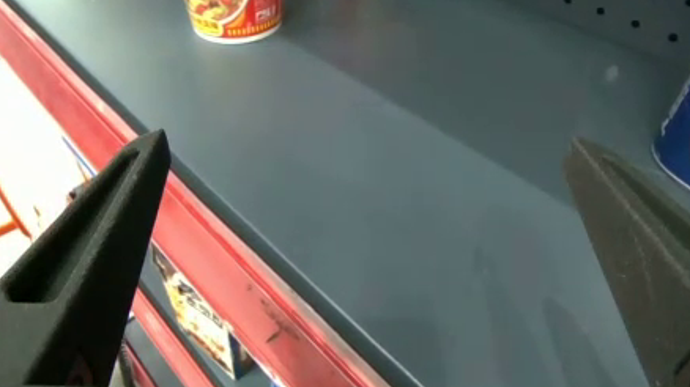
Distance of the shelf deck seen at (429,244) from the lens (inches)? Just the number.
10.2
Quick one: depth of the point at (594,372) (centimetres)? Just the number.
22.1
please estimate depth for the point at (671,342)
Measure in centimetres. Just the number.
8.6
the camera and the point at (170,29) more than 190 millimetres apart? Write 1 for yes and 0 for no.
1
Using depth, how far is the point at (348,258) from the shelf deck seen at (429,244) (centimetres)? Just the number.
4.1
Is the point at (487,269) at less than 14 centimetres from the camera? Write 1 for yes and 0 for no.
0
